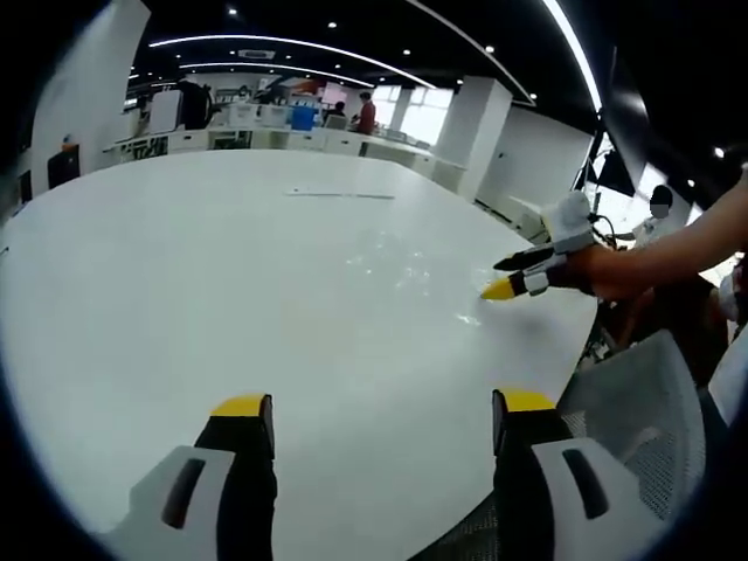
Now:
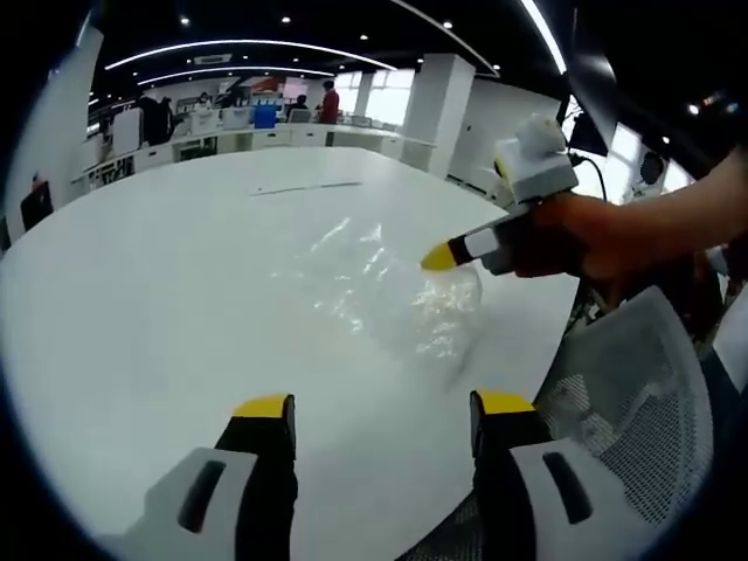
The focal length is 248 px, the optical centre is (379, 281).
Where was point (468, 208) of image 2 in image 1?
[495, 237]
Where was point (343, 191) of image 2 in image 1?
[375, 202]
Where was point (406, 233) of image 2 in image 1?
[433, 251]
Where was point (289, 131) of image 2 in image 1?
[325, 136]
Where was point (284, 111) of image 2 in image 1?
[321, 115]
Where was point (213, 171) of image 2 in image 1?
[246, 164]
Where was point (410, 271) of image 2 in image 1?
[434, 289]
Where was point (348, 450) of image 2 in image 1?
[359, 449]
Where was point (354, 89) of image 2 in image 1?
[392, 103]
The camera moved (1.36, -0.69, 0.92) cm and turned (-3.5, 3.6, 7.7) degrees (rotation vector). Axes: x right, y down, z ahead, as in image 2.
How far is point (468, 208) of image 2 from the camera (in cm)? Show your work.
Same point in image 1: (495, 237)
Lens distortion: too large to triangulate
Depth ≈ 66.7 cm
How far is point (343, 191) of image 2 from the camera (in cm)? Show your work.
Same point in image 1: (375, 202)
Lens distortion: small
Corrected for the turn = (375, 202) rotated by (3.5, -3.6, -7.7) degrees = (347, 187)
Parallax in x = 347 - 343 = 4 px, too small to triangulate
Depth ≈ 55.0 cm
